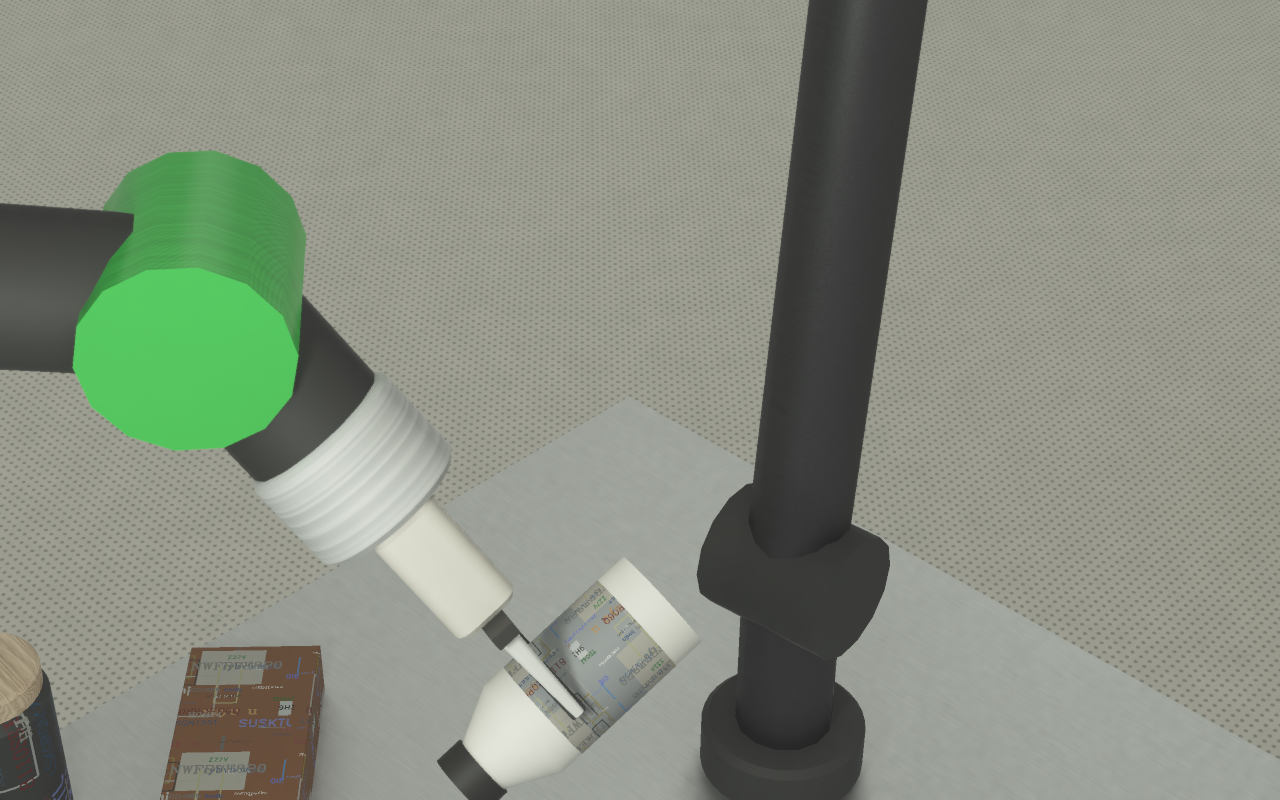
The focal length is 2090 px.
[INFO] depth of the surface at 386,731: 4 ft
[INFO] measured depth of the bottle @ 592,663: 3 ft
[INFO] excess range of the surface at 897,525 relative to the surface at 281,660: 5 ft
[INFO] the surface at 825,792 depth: 4 ft
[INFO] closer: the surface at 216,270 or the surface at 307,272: the surface at 216,270
